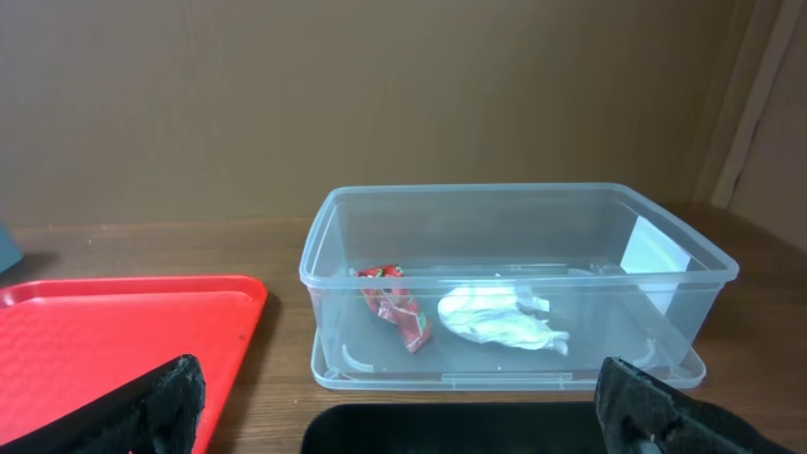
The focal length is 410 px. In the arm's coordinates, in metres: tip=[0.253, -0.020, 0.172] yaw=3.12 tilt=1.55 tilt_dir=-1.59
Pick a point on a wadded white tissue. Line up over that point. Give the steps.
Wadded white tissue: pixel (497, 314)
Going straight down, the gripper lands: below the image
Gap right in the image ≈ 0.069 m
Gap up in the image ≈ 0.176 m
Image right, in the arm's axes = (cos(yaw), sin(yaw)) = (cos(3.12), sin(3.12)) = (-1.000, 0.022)
Image up, in the arm's axes = (-sin(yaw), cos(yaw)) = (-0.022, -1.000)
Move = gap right × image right + gap up × image up = 0.069 × (-1.000, 0.022) + 0.176 × (-0.022, -1.000) = (-0.073, -0.174) m
New position = tip + move = (0.253, -0.020) + (-0.073, -0.174) = (0.180, -0.194) m
Distance to move = √((-0.073)² + (-0.174)²) = 0.189 m
Lined up already (within 0.02 m)? 0.189 ≥ 0.02, so no
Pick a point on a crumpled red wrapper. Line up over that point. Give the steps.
Crumpled red wrapper: pixel (394, 309)
Going straight down, the gripper lands: below the image
Gap right in the image ≈ -0.007 m
Gap up in the image ≈ 0.172 m
Image right, in the arm's axes = (cos(yaw), sin(yaw)) = (cos(3.12), sin(3.12)) = (-1.000, 0.022)
Image up, in the arm's axes = (-sin(yaw), cos(yaw)) = (-0.022, -1.000)
Move = gap right × image right + gap up × image up = -0.007 × (-1.000, 0.022) + 0.172 × (-0.022, -1.000) = (0.003, -0.172) m
New position = tip + move = (0.253, -0.020) + (0.003, -0.172) = (0.256, -0.192) m
Distance to move = √(0.003² + (-0.172)²) = 0.172 m
Lined up already (within 0.02 m)? 0.172 ≥ 0.02, so no
